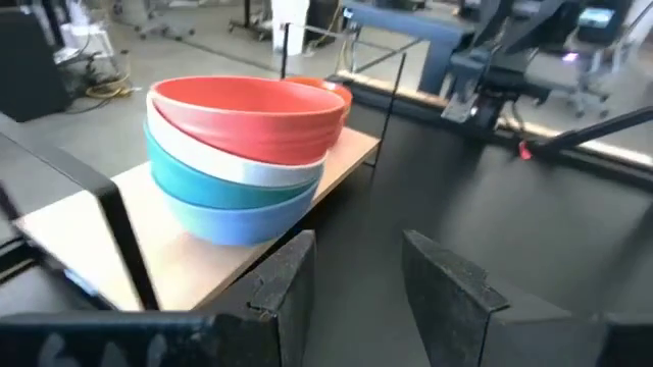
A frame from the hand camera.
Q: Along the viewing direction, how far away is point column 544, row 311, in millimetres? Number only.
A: 58
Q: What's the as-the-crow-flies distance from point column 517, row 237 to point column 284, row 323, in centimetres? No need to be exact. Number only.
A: 45
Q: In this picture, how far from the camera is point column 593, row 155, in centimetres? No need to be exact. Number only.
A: 67
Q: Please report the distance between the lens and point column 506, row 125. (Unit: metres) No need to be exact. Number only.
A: 0.72
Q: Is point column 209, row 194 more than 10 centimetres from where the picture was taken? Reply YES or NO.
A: YES
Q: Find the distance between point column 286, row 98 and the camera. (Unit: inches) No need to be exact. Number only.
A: 13
